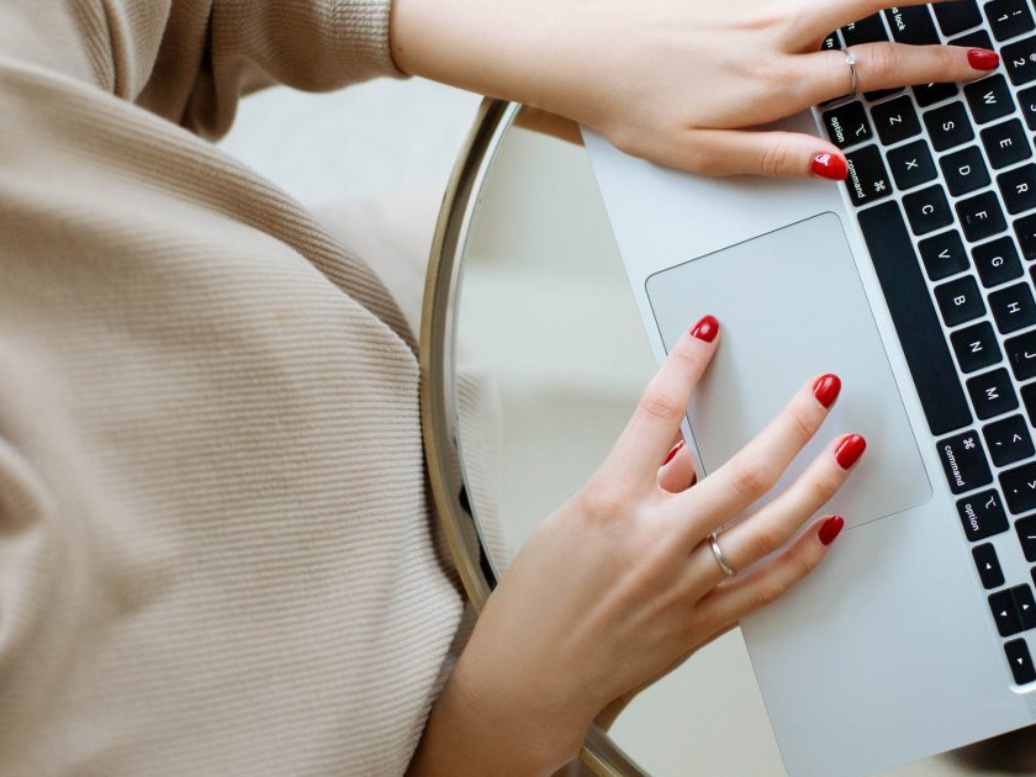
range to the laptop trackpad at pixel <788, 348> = 51.6 cm.
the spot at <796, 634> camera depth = 51.3 cm.
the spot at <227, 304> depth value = 51.3 cm.
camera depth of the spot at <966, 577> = 49.8 cm.
